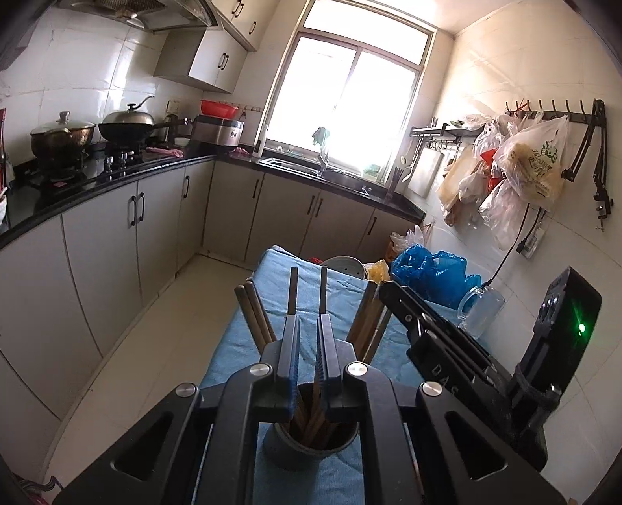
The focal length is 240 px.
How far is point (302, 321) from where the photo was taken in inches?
17.52

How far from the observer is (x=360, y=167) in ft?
6.487

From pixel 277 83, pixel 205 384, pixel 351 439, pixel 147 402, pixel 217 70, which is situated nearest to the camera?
pixel 351 439

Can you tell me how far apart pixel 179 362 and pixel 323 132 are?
1.712 metres

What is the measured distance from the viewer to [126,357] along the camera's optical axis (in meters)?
0.798

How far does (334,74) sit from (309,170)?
0.934 m

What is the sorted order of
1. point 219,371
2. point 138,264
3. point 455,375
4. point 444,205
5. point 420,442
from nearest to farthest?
1. point 420,442
2. point 455,375
3. point 219,371
4. point 138,264
5. point 444,205

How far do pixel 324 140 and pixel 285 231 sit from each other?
745 mm

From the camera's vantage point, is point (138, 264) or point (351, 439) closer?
point (351, 439)

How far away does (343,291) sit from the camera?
0.581 m

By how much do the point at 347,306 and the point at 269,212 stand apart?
1.150 m

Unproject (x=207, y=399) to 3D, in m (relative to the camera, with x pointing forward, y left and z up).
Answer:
(0.063, 0.034, -0.047)

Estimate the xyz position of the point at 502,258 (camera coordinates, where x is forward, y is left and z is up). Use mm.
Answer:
(714, -731, -17)

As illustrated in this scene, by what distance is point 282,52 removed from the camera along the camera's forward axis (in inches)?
59.13

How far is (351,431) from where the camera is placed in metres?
0.183

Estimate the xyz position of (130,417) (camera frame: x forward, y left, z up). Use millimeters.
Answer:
(581, 712, -642)

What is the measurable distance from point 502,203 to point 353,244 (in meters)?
1.038

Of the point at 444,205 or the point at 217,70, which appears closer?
the point at 444,205

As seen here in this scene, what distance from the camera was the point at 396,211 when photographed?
1.496 m

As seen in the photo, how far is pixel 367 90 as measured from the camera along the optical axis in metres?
1.694

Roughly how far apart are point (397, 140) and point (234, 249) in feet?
5.181

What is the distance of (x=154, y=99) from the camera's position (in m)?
1.120

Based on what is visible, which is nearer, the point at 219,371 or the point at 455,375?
the point at 455,375
